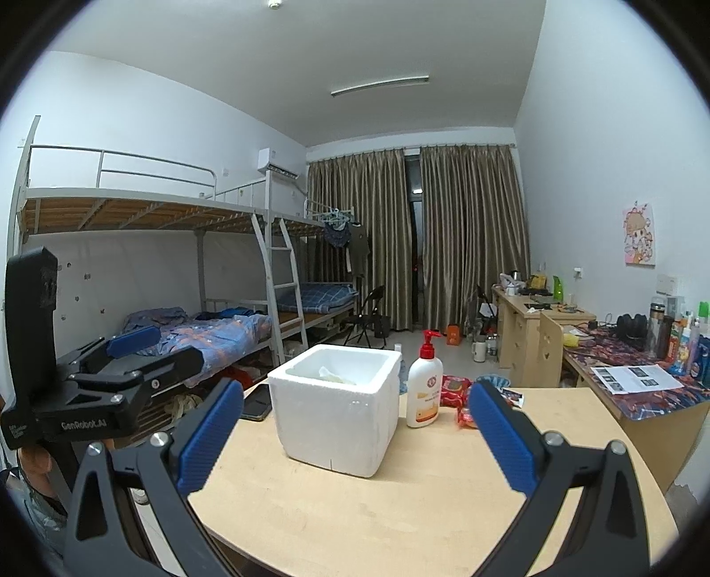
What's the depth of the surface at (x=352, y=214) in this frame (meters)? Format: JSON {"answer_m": 3.815}
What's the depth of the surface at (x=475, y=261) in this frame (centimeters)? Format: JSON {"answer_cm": 332.6}
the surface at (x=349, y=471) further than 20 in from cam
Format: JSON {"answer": false}
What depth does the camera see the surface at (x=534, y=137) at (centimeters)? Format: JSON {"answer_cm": 211.5}
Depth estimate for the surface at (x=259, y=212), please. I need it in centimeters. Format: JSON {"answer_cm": 190.3}
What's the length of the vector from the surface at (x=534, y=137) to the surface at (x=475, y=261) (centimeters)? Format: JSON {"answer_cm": 181.6}
